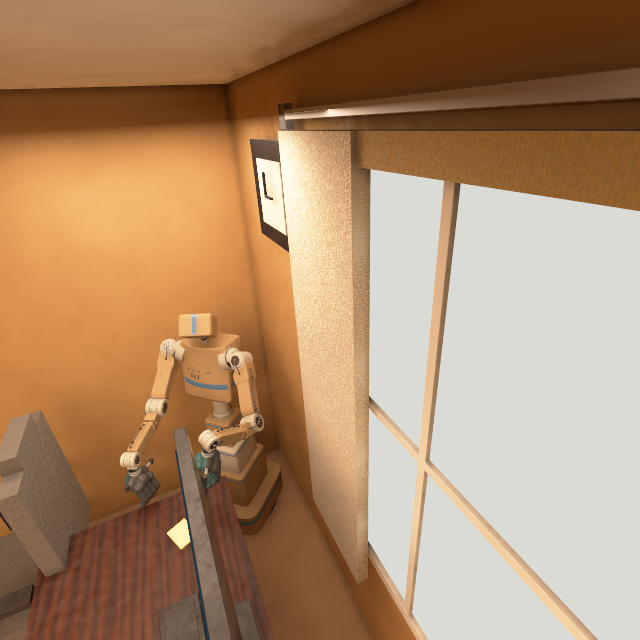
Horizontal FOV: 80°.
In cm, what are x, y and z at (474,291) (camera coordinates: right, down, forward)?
(30.4, -5.6, 74.8)

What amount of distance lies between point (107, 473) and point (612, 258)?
123.04 inches

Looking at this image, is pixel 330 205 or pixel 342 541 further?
pixel 342 541

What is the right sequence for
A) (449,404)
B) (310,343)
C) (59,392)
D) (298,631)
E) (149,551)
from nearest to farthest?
1. (449,404)
2. (310,343)
3. (149,551)
4. (298,631)
5. (59,392)

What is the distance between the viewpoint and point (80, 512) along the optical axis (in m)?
2.118

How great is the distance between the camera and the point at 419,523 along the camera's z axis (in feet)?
3.873

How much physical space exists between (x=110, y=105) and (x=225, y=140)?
0.572 m

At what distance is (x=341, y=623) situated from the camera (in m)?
2.149

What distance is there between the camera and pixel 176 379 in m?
2.627

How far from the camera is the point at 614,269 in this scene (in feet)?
1.669

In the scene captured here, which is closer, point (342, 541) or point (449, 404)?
point (449, 404)

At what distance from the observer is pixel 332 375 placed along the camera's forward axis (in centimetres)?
137.7

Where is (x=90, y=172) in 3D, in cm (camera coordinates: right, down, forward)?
(-117.7, -75.6, 194.6)

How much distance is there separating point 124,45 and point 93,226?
1.318 metres

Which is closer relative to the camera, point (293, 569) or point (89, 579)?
point (89, 579)

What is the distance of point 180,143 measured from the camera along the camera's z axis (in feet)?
6.773

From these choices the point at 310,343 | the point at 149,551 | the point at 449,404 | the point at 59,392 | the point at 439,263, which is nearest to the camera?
the point at 439,263

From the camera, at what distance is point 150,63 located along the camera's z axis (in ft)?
4.122

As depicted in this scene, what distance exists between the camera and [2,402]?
221.0cm

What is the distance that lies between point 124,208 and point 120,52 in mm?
1158

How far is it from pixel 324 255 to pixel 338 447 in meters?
0.789

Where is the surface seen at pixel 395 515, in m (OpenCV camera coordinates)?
(0.270, 0.700, 1.359)

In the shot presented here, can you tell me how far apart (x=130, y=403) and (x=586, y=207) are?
2.709 m
